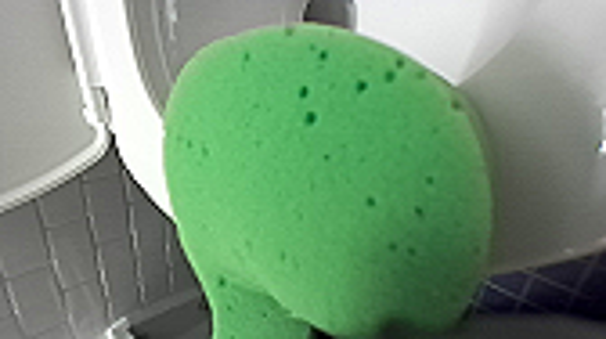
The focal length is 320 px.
What is the Euclidean distance between the spot at (149, 142) and the spot at (117, 304) in millimetres? Roughly is fine. Return JSON.
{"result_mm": 684}

Tell me how far it is between the spot at (77, 272) and the spot at (113, 229). Measure in millimetres. Roughly is fine. Return JSON.
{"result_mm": 116}

How long would a straight line from the spot at (153, 88) to the spot at (34, 131) be in millimetres? Roughly is fine. Return JSON.
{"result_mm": 140}

Which is farther away in this picture, the spot at (77, 272) or the spot at (189, 283)? Return JSON.
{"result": "spot at (189, 283)"}

Who's farther from the camera here, the spot at (113, 229) or the spot at (153, 88)? Return JSON.
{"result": "spot at (113, 229)"}

Where along the depth axis is the spot at (34, 131), counting from the camera in millimetres? Roughly is fine. Return JSON.
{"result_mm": 328}

From the camera, how far is the spot at (117, 304) in millimetres? Roughly is fine. Return JSON.
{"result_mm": 799}

